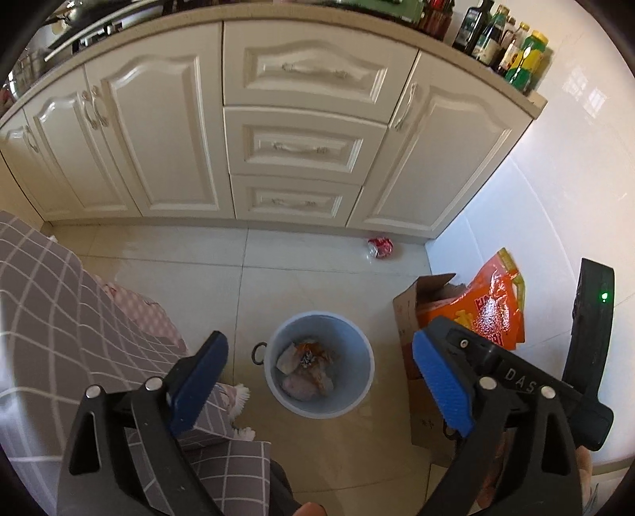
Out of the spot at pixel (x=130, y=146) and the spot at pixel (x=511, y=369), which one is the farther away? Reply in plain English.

Between the spot at pixel (x=511, y=369) and the spot at pixel (x=130, y=146), the one that lies farther from the camera is the spot at pixel (x=130, y=146).

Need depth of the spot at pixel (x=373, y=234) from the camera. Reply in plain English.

In camera coordinates, the spot at pixel (x=373, y=234) has a depth of 0.970 metres.

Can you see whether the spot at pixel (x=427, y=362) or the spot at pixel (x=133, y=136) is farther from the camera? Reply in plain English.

Looking at the spot at pixel (x=427, y=362) and the spot at pixel (x=133, y=136), the one further back is the spot at pixel (x=133, y=136).

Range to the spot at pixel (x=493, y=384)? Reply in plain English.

Relative to the camera, the spot at pixel (x=493, y=384) sits at a depth of 0.063 metres.

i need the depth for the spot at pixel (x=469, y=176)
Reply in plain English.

The range from the camera to the spot at pixel (x=469, y=176) is 0.646 metres.

